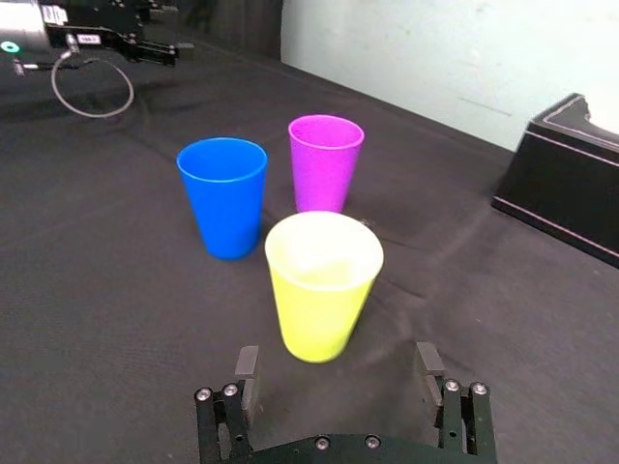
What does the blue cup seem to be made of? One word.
Plastic
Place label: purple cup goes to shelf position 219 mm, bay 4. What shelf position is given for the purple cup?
219 mm
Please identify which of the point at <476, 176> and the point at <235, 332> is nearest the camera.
the point at <235, 332>
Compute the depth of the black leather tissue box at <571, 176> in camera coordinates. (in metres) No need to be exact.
0.33 metres
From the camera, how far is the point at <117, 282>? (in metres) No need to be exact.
0.28 metres
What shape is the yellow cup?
It is a round tumbler that tapers towards the base.
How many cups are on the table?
Three cups
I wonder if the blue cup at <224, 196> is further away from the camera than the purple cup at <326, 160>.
no
